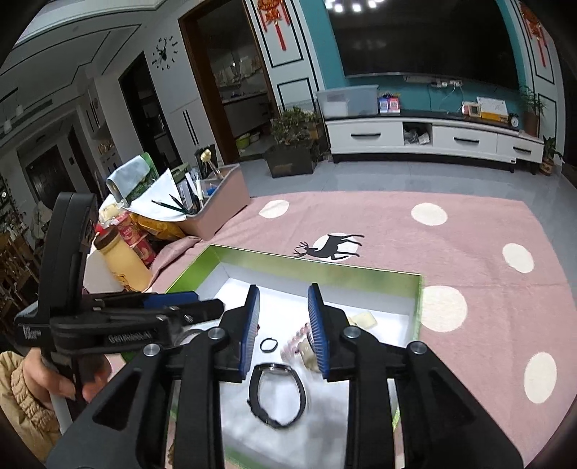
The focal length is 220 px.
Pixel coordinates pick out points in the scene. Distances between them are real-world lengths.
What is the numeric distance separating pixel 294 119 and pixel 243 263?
1.753 metres

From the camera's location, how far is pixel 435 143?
4.205ft

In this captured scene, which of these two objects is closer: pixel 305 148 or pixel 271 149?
pixel 305 148

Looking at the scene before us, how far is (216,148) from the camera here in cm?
251.5

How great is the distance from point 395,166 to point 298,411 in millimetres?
1727

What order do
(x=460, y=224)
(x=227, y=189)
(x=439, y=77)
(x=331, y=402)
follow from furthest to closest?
1. (x=439, y=77)
2. (x=227, y=189)
3. (x=460, y=224)
4. (x=331, y=402)

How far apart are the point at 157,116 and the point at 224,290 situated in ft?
13.828

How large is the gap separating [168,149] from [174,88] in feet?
4.884

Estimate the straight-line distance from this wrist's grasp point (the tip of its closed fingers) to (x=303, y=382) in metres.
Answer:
0.133

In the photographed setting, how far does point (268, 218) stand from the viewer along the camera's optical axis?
46.6cm

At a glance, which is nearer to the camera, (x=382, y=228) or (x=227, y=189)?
(x=382, y=228)

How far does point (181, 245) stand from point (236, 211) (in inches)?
6.08

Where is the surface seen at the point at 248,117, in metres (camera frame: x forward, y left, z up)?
(3.078, 0.580, 1.811)

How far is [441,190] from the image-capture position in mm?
1132

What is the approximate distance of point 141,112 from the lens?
9.205 ft

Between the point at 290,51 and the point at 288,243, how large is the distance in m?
1.972

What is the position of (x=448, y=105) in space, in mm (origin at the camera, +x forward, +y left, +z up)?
(1244, -1372, 1088)

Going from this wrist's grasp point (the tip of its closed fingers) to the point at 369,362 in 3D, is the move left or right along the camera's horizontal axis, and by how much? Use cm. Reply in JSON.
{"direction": "right", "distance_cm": 2.6}

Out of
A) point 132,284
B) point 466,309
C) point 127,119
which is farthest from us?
point 127,119

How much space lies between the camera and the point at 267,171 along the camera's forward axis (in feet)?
6.712

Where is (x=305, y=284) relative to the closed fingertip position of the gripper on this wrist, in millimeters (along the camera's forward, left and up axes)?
(132, -23, -23)

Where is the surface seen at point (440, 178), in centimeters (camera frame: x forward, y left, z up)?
(123.1, -107.4, 39.2)

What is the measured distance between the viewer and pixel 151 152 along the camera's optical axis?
317.6cm

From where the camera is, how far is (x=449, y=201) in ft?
1.166

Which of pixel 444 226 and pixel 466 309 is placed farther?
pixel 444 226

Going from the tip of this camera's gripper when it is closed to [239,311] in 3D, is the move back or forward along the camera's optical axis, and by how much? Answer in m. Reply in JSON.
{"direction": "back", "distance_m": 0.035}

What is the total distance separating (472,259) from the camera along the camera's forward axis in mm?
240
